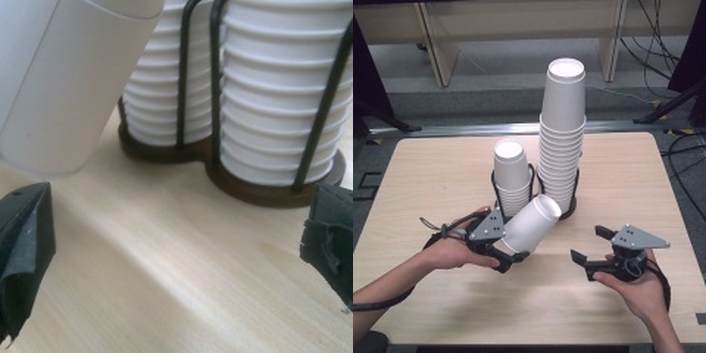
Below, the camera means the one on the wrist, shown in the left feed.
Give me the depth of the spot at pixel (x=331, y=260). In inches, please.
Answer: 3.3 inches
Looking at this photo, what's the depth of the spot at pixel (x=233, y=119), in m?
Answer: 0.218 meters
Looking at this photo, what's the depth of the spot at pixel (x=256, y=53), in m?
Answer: 0.182 meters
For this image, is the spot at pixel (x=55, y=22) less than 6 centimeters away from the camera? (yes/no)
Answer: No
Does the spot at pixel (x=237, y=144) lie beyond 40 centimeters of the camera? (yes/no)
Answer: No
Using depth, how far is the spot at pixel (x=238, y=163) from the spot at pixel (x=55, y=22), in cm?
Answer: 15.2 centimeters
